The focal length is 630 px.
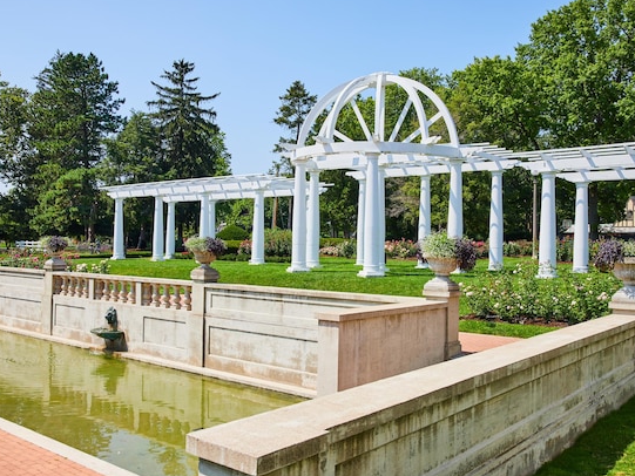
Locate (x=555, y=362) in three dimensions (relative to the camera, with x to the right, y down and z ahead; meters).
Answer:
(2.70, 1.42, 7.21)

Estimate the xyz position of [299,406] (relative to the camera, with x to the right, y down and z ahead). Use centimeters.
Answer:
(-13, 122, 457)

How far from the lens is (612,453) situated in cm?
736

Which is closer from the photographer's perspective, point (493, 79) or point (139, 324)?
point (139, 324)

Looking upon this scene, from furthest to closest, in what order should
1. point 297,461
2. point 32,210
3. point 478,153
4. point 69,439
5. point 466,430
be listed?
1. point 32,210
2. point 478,153
3. point 69,439
4. point 466,430
5. point 297,461

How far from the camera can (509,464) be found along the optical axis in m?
6.12

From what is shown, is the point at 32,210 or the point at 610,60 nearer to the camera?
the point at 610,60

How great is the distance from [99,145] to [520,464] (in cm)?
6438

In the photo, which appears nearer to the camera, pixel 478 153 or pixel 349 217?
pixel 478 153

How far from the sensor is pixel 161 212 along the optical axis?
136 ft

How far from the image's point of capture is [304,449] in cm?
370

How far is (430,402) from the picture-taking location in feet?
16.1

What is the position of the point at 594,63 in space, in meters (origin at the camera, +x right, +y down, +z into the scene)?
(16.88, -10.63, 38.74)

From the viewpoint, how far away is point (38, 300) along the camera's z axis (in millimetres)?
18921

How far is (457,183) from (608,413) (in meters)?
16.7

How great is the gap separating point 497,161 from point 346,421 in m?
24.8

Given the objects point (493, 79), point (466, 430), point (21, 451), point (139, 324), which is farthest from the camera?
point (493, 79)

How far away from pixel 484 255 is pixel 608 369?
33.9 metres

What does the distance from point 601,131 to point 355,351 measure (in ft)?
120

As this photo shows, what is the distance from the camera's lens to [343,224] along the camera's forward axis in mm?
59199

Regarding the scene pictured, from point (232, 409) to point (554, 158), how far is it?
60.5 ft

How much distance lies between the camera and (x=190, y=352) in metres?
13.9

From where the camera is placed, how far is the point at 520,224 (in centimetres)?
5343
